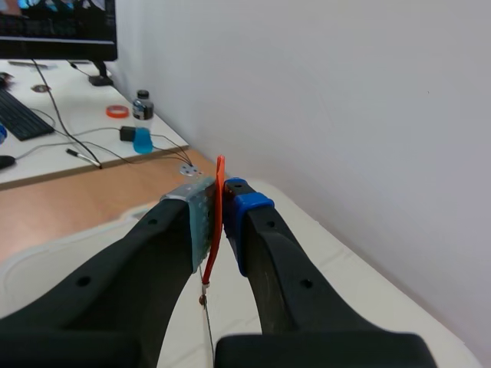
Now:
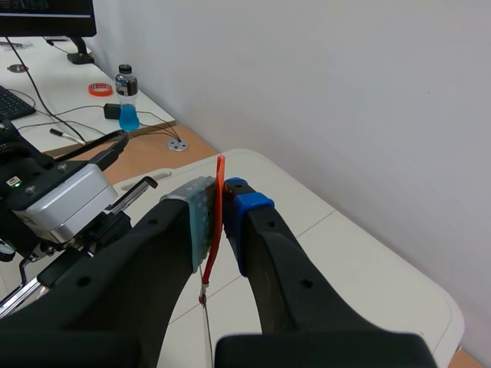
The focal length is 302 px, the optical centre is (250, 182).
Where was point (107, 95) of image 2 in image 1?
[124, 117]
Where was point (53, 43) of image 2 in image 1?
[76, 65]
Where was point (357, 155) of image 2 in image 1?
[369, 191]
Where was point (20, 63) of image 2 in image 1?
[43, 83]
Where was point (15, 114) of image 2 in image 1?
[34, 133]
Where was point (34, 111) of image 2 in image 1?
[53, 131]
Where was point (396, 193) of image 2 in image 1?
[409, 232]
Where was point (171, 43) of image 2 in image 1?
[189, 71]
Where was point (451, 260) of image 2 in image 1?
[467, 306]
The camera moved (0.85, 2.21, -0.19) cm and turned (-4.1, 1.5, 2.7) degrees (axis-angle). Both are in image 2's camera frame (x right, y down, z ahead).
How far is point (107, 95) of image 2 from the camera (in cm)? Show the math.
Same point in image 1: (124, 117)
Lens distortion: small
Corrected for the turn = (124, 117) rotated by (4.1, -1.5, -2.7) degrees = (109, 100)
Disparity in y = 100 - 95 = 5 px, too small to triangulate
Depth by eye ≈ 119.9 cm
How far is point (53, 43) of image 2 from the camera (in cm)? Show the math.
Same point in image 1: (76, 65)
Lens distortion: small
Corrected for the turn = (76, 65) rotated by (4.1, -1.5, -2.7) degrees = (54, 46)
Disparity in y = 46 - 43 = 3 px, too small to triangulate
Depth by eye ≈ 148.9 cm
